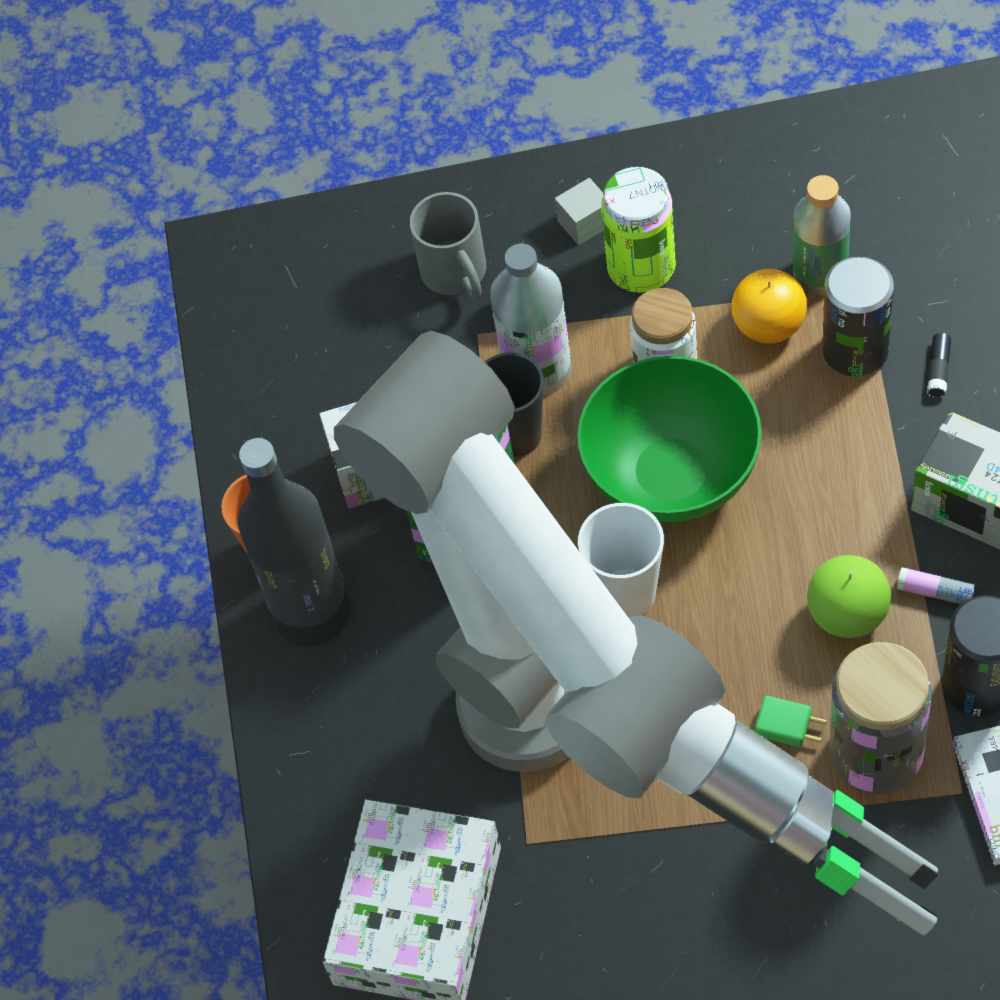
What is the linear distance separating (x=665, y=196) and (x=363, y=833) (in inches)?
27.70

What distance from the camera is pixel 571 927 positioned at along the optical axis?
223.6cm

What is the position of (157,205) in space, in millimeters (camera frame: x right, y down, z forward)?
(-495, -426, 3603)

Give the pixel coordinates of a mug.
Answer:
(448, 244)

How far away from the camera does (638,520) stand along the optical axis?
2.333 m

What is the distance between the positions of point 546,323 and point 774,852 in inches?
21.75

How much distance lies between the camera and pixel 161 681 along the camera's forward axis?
3219mm

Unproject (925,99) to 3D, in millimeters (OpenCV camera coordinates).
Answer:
(454, -427, 2657)

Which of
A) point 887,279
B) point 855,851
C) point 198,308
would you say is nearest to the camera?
point 855,851

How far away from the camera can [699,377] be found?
2448 millimetres

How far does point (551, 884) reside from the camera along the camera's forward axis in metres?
2.258

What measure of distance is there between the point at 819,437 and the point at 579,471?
0.785 feet

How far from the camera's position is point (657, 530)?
2.311 metres

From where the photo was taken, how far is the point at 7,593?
3306 millimetres

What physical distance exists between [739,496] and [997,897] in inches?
18.48

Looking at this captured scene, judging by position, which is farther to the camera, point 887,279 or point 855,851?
point 887,279

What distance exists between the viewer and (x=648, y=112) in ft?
11.821

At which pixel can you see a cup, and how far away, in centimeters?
(624, 553), 238.4 centimeters
